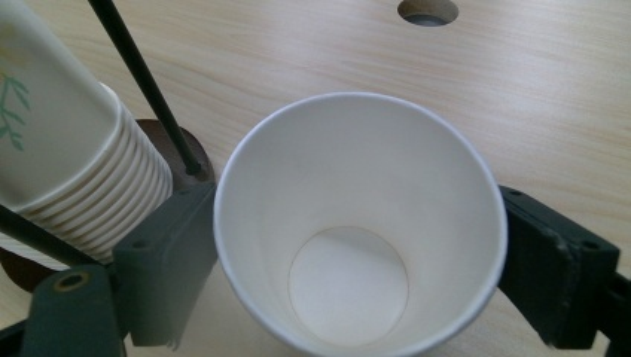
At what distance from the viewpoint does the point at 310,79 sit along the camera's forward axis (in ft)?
0.745

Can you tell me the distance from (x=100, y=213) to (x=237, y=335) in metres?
0.075

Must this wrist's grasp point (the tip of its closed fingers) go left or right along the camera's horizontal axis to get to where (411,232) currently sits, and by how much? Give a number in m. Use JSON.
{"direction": "right", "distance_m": 0.026}

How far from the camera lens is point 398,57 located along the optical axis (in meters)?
0.236

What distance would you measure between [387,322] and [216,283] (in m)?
0.079

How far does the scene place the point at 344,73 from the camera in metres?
0.228

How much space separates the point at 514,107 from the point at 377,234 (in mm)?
133

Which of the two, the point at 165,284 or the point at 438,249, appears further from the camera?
the point at 438,249

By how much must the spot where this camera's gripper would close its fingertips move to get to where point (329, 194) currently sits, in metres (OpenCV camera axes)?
(-0.003, -0.001, 0.009)

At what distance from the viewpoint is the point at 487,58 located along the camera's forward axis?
0.752 ft

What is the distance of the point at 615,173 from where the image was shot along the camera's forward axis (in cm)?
17.1

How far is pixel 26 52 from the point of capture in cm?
9.3

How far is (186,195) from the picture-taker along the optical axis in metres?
0.088

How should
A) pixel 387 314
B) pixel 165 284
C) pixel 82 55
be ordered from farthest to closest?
pixel 82 55 → pixel 387 314 → pixel 165 284

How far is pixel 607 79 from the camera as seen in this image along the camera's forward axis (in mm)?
210

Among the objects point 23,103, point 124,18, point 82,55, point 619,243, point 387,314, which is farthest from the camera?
point 124,18

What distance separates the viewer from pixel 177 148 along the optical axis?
0.158 m

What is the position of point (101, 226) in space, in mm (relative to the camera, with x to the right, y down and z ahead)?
(-86, 20, 130)

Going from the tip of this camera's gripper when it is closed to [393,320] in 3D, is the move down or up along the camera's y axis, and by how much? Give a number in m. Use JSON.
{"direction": "down", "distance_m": 0.046}

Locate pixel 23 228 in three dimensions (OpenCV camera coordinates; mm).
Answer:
(-94, 16, 104)

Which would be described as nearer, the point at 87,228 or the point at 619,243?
the point at 87,228

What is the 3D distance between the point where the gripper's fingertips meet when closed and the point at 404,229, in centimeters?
2.9

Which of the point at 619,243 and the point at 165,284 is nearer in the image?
the point at 165,284

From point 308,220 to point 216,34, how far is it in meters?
0.207

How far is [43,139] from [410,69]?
0.682 ft

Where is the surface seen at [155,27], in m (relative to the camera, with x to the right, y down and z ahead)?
(-0.138, -0.131, 0.279)

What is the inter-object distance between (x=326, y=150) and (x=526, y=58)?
0.208 m
